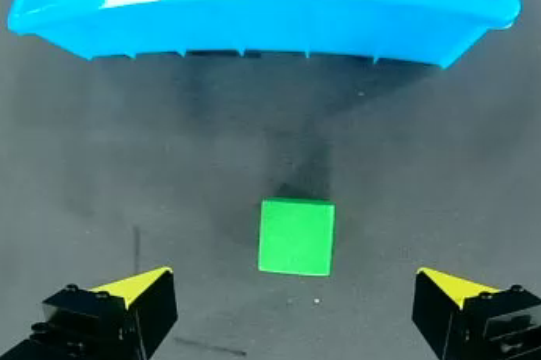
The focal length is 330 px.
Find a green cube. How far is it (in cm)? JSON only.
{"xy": [297, 226], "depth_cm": 13.1}
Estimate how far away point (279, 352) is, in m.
0.155
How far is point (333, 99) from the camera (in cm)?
16.3
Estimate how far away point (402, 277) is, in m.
0.154
